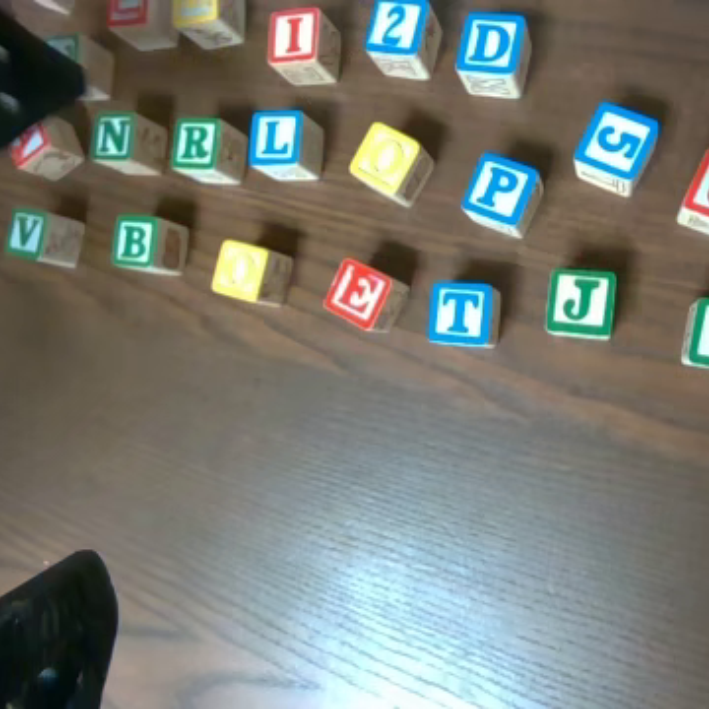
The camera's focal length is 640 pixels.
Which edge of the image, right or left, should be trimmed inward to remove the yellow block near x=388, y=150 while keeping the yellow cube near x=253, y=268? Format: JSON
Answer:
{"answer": "right"}
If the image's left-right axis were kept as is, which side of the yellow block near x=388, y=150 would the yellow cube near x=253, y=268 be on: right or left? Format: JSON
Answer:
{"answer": "left"}
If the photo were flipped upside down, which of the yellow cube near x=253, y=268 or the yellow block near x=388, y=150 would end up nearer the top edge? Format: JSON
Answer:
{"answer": "the yellow cube"}
